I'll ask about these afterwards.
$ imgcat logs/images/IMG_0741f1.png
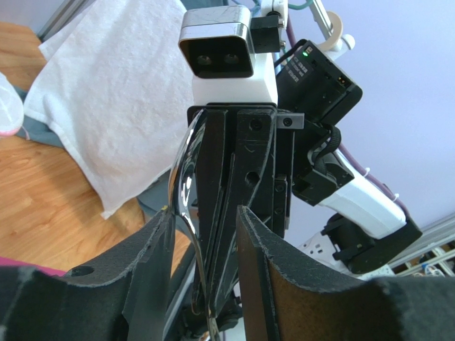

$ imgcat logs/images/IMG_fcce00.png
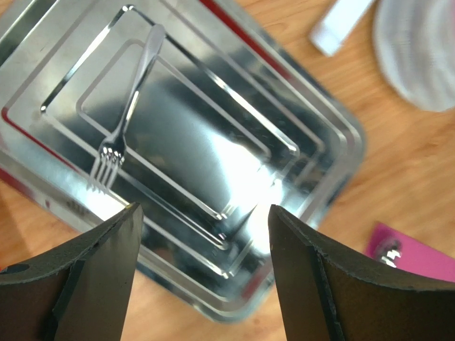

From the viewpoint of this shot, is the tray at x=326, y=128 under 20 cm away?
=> no
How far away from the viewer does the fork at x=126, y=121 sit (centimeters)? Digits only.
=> 28.4
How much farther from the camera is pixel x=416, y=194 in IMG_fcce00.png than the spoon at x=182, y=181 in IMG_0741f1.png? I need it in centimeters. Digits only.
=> 17.5
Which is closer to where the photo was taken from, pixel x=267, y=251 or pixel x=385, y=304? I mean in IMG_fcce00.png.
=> pixel x=385, y=304
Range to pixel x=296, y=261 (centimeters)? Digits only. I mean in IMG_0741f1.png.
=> 8.3
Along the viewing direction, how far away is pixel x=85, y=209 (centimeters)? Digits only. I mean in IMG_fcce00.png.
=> 27.8
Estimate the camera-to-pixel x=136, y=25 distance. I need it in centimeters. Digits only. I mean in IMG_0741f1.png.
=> 53.1
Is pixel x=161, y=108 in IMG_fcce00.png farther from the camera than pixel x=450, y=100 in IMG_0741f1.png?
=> no
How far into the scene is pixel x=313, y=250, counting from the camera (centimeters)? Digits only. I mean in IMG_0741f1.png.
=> 52.4
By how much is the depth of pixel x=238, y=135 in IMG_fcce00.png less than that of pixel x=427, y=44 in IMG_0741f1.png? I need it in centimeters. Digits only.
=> 40.3
